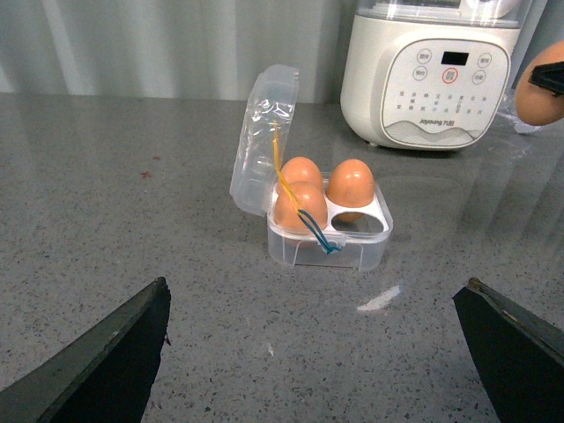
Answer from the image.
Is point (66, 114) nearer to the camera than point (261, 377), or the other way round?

Point (261, 377) is nearer.

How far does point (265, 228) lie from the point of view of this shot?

Close to 0.323m.

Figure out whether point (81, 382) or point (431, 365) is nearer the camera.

Point (81, 382) is closer.

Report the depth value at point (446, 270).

Close to 0.285m.

